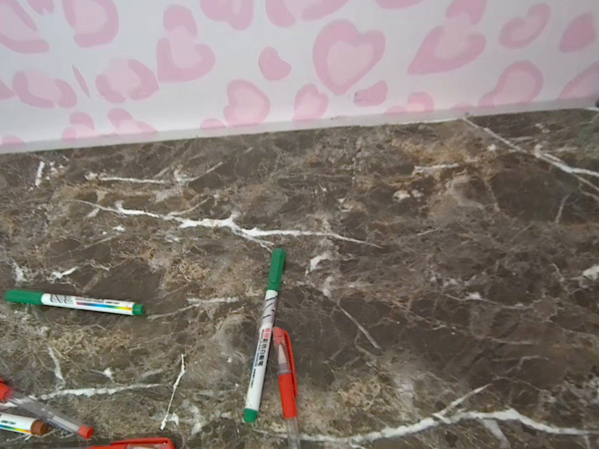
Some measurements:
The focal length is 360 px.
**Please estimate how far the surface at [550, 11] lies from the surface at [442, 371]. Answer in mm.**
333

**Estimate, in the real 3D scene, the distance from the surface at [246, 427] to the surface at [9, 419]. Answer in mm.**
187

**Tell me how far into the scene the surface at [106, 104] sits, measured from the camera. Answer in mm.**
439

